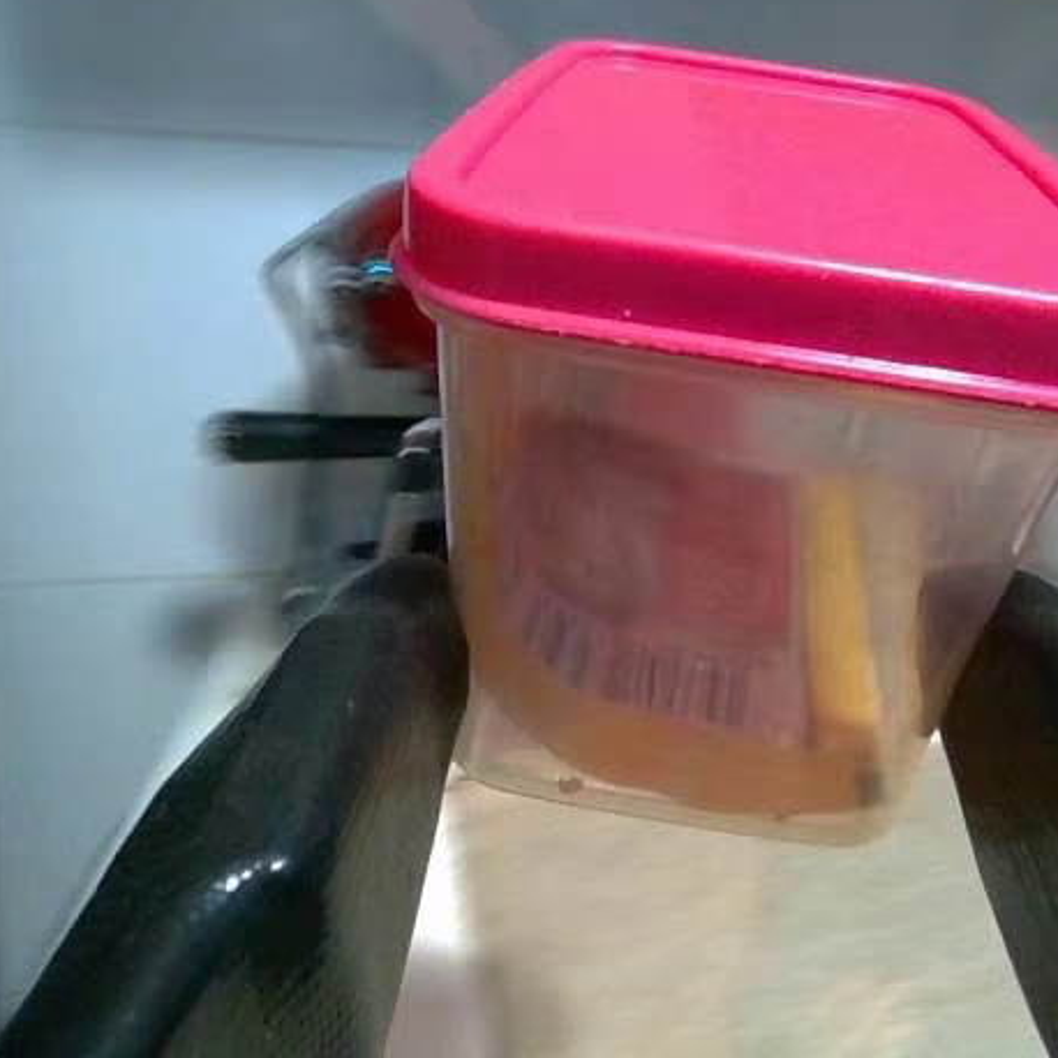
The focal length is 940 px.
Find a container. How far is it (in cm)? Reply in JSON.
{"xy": [791, 331], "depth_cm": 6.6}
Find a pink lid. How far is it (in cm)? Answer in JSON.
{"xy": [770, 215], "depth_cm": 7.3}
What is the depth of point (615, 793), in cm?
10.5
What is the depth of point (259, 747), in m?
0.063
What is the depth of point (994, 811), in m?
0.086
